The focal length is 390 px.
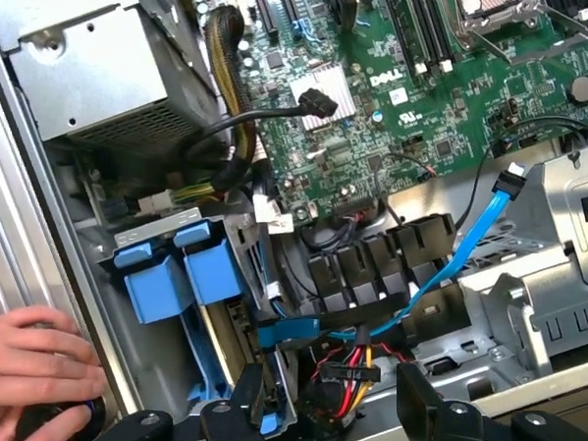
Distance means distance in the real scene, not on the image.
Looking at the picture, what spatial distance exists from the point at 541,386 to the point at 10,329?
371mm

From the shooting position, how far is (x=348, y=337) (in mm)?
236

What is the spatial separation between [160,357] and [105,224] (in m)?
0.09

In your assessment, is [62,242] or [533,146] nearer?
[62,242]

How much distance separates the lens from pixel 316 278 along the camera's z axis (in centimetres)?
25.5

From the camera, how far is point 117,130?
0.643 feet

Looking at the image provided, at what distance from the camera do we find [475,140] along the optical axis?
32.3 centimetres

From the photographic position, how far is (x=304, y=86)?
31.3cm

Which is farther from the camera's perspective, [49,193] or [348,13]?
[348,13]

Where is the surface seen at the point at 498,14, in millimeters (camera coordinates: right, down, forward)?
(167, -168, 311)

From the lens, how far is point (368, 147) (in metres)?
0.32

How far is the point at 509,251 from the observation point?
0.26 meters

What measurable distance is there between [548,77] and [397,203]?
16.3cm

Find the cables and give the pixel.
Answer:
[347,365]

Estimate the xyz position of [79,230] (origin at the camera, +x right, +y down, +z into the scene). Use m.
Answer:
(-0.104, 0.005, 0.187)

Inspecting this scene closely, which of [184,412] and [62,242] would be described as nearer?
[62,242]

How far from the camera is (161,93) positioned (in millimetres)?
179

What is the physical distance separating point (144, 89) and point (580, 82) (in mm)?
340
